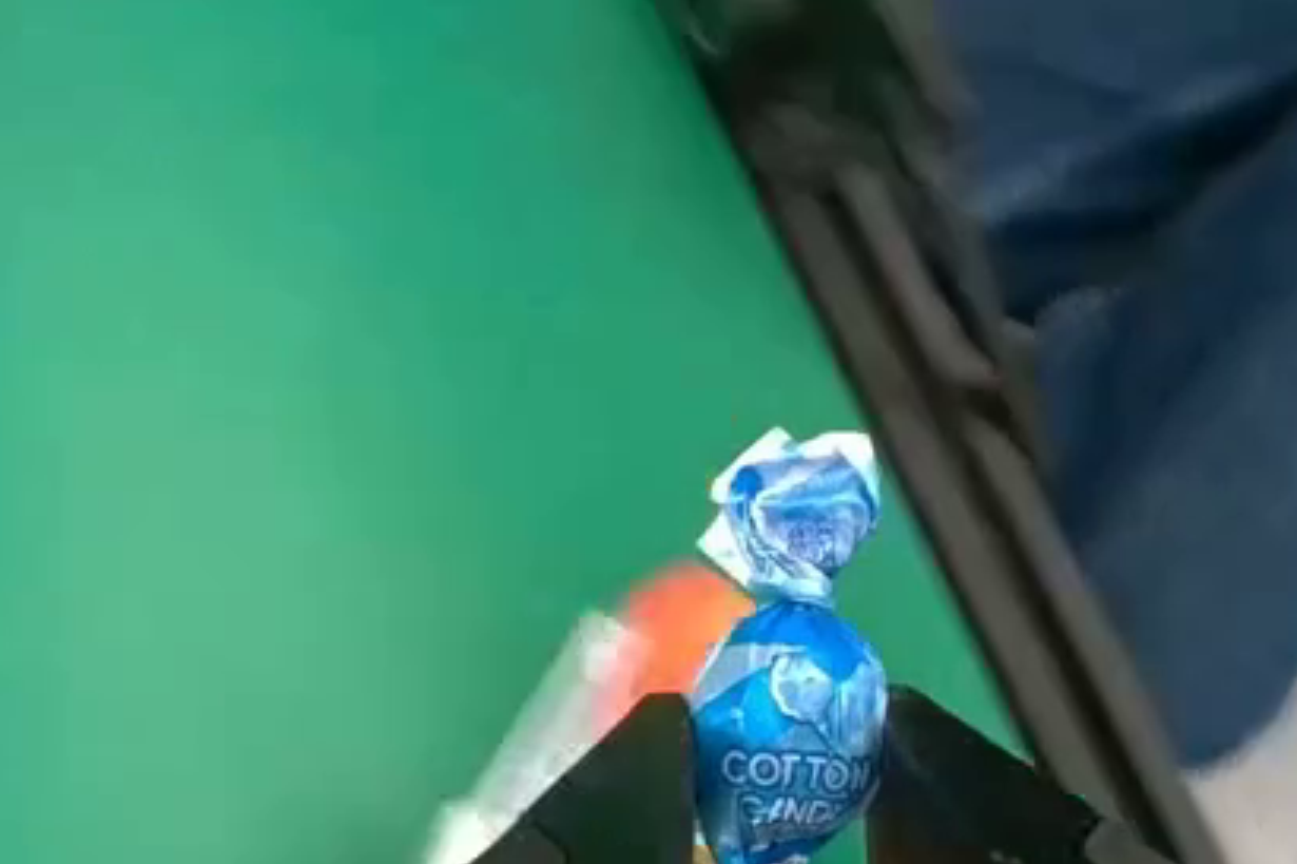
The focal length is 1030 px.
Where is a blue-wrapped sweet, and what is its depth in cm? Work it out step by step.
Position in the image: (789, 694)
Edge pixels: (713, 658), (874, 658)
Span in pixels = 874 - 713 = 161 px
Real span ≈ 1.5 cm
Distance from the camera = focal length · real span / span in pixels = 1030 · 1.5 / 161 = 9.6 cm
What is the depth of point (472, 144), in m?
0.180
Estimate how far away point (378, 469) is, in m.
0.164
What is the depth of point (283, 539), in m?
0.160
